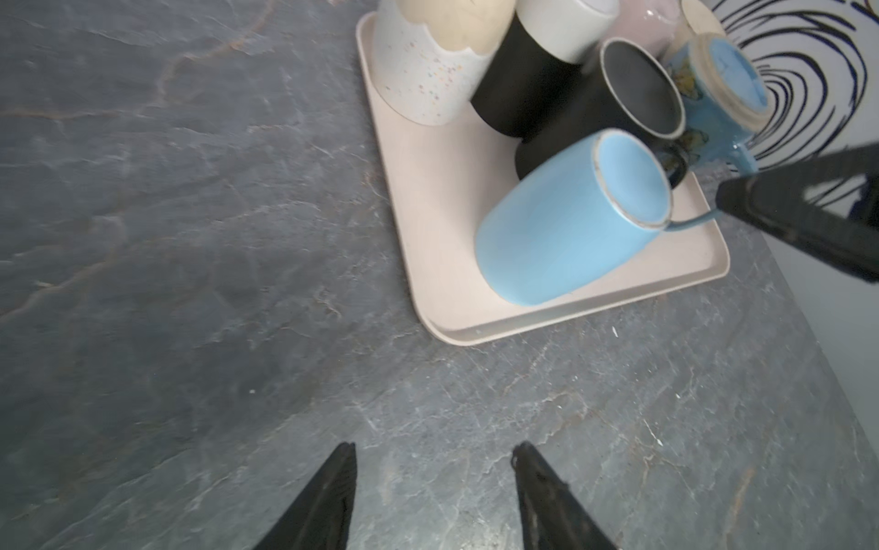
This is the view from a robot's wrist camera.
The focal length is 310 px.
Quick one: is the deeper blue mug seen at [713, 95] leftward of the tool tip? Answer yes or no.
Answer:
No
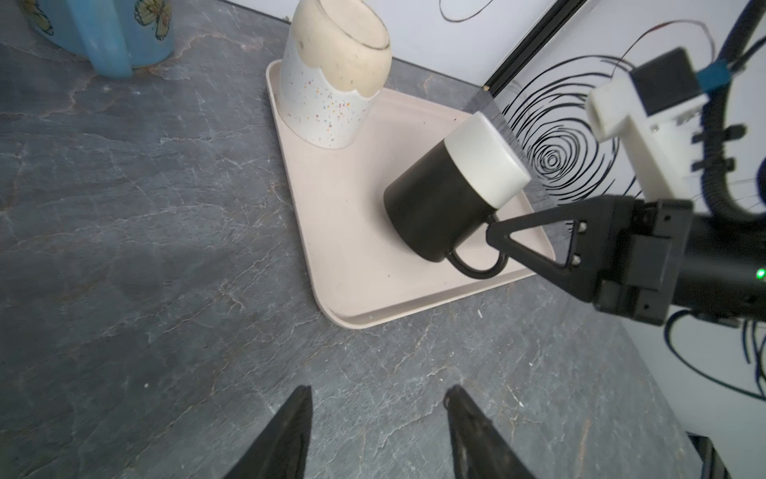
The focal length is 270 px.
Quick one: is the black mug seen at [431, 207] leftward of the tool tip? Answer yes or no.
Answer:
No
